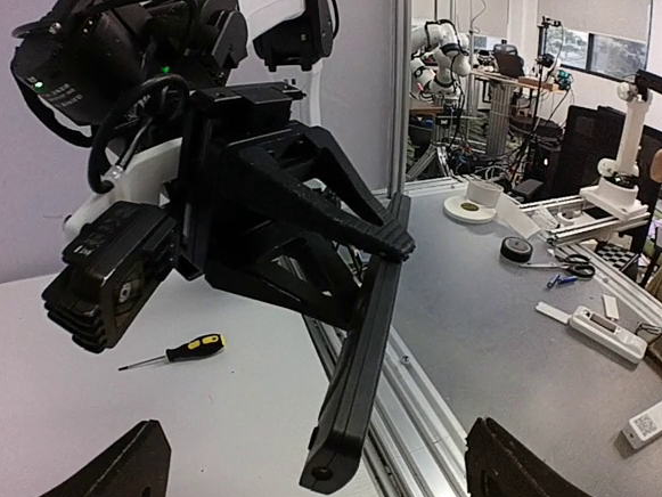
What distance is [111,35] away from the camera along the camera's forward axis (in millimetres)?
146

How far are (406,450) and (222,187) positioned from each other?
34.6cm

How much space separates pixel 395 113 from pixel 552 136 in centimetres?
253.7

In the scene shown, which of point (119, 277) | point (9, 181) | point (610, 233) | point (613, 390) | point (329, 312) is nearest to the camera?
point (119, 277)

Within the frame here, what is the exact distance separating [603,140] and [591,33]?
4117mm

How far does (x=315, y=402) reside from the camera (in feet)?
1.44

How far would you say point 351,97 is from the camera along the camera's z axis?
76.0 cm

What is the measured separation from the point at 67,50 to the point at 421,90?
257.7 cm

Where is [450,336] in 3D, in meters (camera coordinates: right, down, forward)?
(0.166, 0.122, 0.514)

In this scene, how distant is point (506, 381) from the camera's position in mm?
442

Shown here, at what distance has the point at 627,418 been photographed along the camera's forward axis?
36.3 cm

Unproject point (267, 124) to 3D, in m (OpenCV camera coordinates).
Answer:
(-0.028, -0.055, 0.165)

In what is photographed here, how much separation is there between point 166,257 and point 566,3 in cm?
610.2

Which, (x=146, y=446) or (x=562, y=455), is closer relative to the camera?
(x=146, y=446)

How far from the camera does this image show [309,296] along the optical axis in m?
0.18

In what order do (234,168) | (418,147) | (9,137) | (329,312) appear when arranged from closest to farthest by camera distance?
(234,168) < (329,312) < (9,137) < (418,147)

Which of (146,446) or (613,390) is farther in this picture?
(613,390)

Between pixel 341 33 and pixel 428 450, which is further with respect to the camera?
pixel 341 33

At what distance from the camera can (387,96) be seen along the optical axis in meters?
0.78

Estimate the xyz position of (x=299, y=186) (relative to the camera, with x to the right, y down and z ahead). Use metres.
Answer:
(-0.013, -0.024, 0.151)

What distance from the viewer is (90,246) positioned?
0.11 metres

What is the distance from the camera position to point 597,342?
48.1 cm

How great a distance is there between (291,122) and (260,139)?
30 millimetres
